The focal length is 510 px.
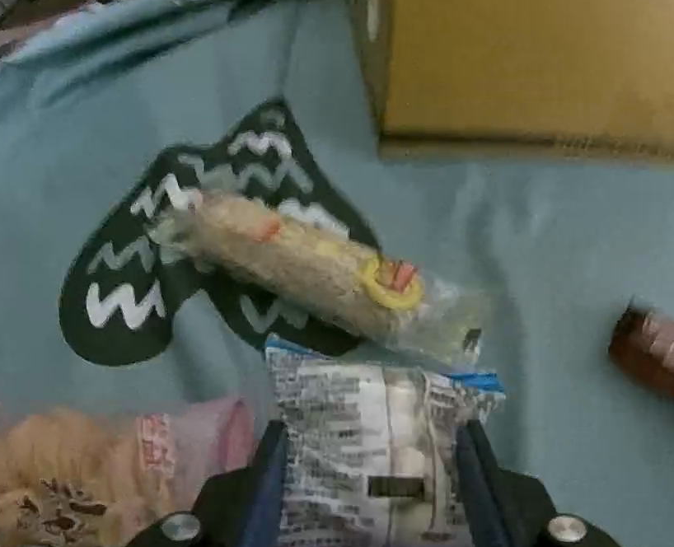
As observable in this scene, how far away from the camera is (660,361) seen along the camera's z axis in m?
0.155

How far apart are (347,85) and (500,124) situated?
98 millimetres

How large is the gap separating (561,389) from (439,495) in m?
0.089

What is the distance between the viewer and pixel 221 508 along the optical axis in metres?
0.081

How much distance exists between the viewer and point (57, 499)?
122 millimetres

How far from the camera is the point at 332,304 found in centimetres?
17.3

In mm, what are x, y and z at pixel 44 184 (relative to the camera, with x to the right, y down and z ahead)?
(-158, -50, 238)

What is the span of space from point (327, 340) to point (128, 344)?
77 millimetres

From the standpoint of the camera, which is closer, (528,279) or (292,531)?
(292,531)

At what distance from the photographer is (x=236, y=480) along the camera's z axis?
3.53 inches

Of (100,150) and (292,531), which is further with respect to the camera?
(100,150)

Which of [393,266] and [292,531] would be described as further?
[393,266]

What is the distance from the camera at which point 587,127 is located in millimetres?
229

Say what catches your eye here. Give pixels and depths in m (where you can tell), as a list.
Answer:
- pink packet (85, 473): 0.127 m
- clear-wrapped rice roll (291, 267)
- light blue cloth (662, 242): 0.215 m
- white snack packet (373, 448): 0.113 m

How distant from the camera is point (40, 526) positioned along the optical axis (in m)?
0.117

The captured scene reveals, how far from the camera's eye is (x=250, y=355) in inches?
7.10

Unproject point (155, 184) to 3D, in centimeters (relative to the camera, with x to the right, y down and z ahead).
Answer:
(-8.6, -4.3, 22.7)

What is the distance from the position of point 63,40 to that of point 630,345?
0.341m
